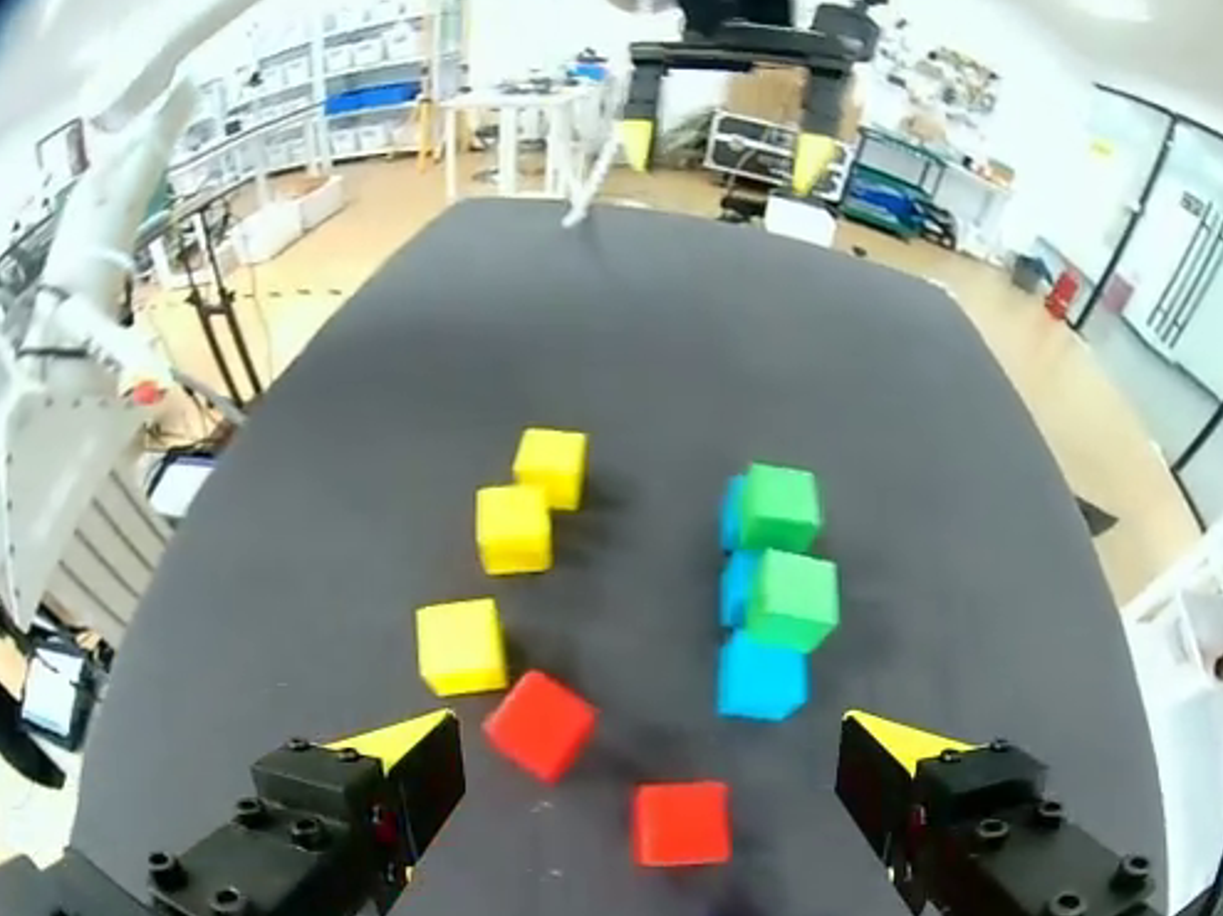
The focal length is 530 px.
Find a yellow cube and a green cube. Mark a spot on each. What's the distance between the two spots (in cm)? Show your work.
Yellow cube: pixel (550, 456), depth ≈ 25.6 cm
Green cube: pixel (793, 610), depth ≈ 19.1 cm
Offset across the image ≈ 12.6 cm
Depth offset = 25.6 - 19.1 = 6.5 cm
Straight-line distance = √(offset across the image² + depth offset²) = √(12.6² + 6.5²) = 14.2 cm
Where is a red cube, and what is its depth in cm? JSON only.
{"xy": [540, 726], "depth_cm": 17.9}
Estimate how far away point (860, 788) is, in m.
0.093
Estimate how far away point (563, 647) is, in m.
0.230
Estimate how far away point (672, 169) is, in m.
3.303
